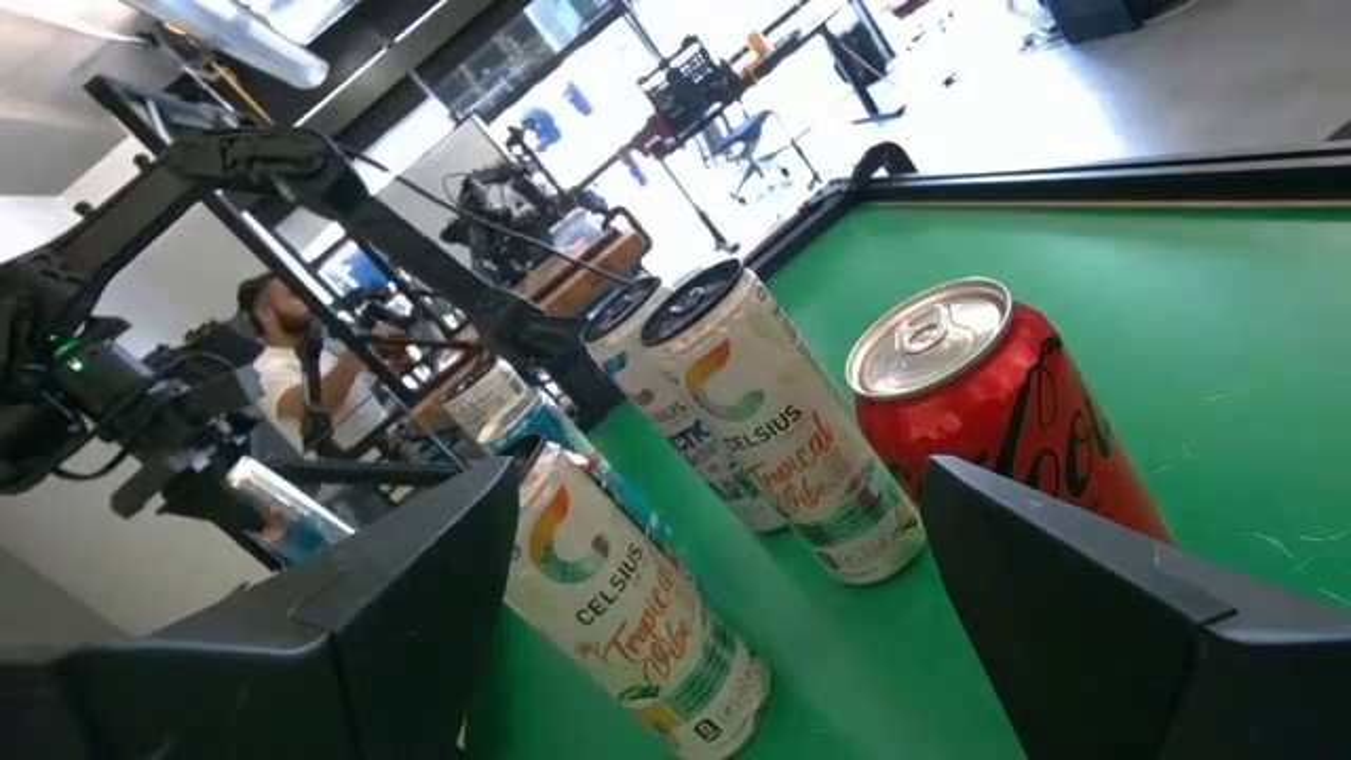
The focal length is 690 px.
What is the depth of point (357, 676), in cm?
6.1
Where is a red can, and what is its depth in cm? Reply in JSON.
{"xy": [967, 387], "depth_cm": 19.6}
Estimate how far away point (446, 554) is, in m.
0.079
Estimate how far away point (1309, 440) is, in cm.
25.0
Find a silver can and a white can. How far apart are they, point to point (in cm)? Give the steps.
Silver can: pixel (602, 594), depth ≈ 26.6 cm
White can: pixel (725, 345), depth ≈ 28.0 cm
Gap across the image ≈ 10.9 cm
Depth gap = 28.0 − 26.6 = 1.4 cm
Total distance = √(gap across the image² + depth gap²) = √(10.9² + 1.4²) = 11.0 cm
